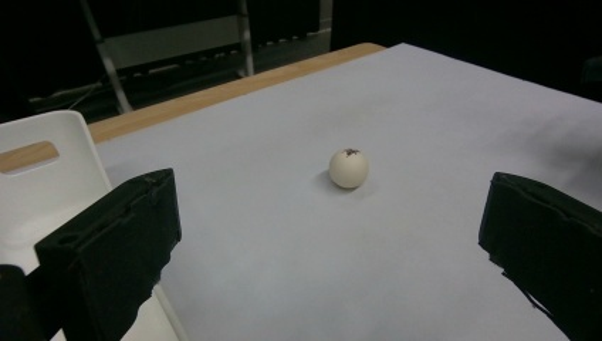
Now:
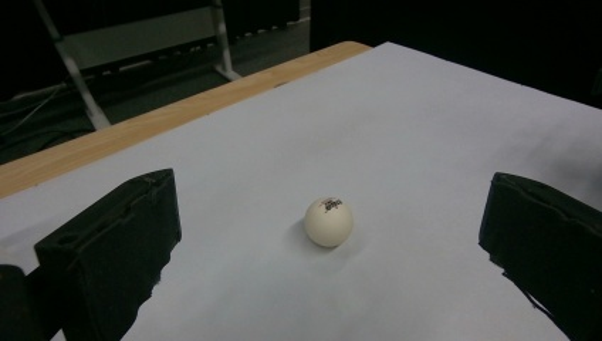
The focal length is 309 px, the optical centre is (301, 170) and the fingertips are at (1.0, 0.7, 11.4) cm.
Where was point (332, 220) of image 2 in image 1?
[352, 164]
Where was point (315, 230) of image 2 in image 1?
[338, 173]
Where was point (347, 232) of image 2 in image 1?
[363, 176]
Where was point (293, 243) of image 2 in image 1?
[318, 187]
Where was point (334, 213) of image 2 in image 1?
[354, 158]
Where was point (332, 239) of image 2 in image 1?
[352, 179]
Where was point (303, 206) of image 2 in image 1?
[325, 161]
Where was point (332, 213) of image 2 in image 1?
[352, 158]
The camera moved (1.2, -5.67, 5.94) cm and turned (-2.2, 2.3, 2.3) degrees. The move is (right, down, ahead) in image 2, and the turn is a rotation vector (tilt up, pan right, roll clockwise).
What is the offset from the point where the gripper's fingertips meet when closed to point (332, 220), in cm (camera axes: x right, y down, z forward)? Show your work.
In image 1: (352, 164)
Lens distortion: small
Without the rotation = (352, 164) rotated by (2.2, -2.3, -2.3) degrees = (339, 150)
Disparity in y = 150 − 220 = -70 px
Pixels from centre = 150 − 170 = -20 px
Depth = (focal length × move down − pixels from centre × move ahead) ÷ disparity = (309 × (-5.67) − (-20) × 5.94) ÷ (-70) = (-1752.03 − (-118.8)) ÷ (-70) = -1633.23 ÷ (-70) = 23.3 cm
Right of the camera = (x − centre x) × depth ÷ focal length = (332 − 301) × 23.3 ÷ 309 = 2.3 cm
Down from the camera = (y − centre y) × depth ÷ focal length = (220 − 170) × 23.3 ÷ 309 = 3.8 cm
From the fingertips = (right, down, depth) − fingertips = (2.3, 3.8, 23.3) − (1.0, 0.7, 11.4) = (1.3, 3.1, 11.9) cm
If I closed now, would that point be between the fingertips? no
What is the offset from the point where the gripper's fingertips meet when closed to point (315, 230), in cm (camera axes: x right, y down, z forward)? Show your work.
In image 1: (338, 173)
Lens distortion: small
Without the rotation = (338, 173) rotated by (2.2, -2.3, -2.3) degrees = (325, 160)
Disparity in y = 160 − 230 = -70 px
Pixels from centre = 160 − 170 = -10 px
Depth = (focal length × move down − pixels from centre × move ahead) ÷ disparity = (309 × (-5.67) − (-10) × 5.94) ÷ (-70) = (-1752.03 − (-59.4)) ÷ (-70) = -1692.63 ÷ (-70) = 24.2 cm
Right of the camera = (x − centre x) × depth ÷ focal length = (315 − 301) × 24.2 ÷ 309 = 1.1 cm
Down from the camera = (y − centre y) × depth ÷ focal length = (230 − 170) × 24.2 ÷ 309 = 4.7 cm
From the fingertips = (right, down, depth) − fingertips = (1.1, 4.7, 24.2) − (1.0, 0.7, 11.4) = (0.1, 4.0, 12.8) cm
If I closed now, would that point be between the fingertips? no
